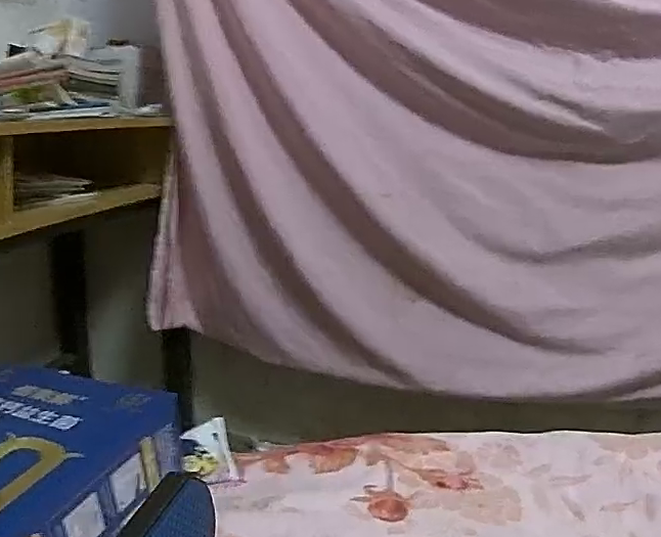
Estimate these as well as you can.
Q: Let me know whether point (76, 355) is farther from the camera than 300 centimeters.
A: no
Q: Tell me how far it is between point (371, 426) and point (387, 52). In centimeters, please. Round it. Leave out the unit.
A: 76
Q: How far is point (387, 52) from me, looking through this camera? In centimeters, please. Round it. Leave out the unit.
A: 109
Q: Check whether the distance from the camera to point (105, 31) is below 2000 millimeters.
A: yes
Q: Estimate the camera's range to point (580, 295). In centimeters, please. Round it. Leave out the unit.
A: 108
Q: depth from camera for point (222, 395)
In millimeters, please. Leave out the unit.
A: 1390
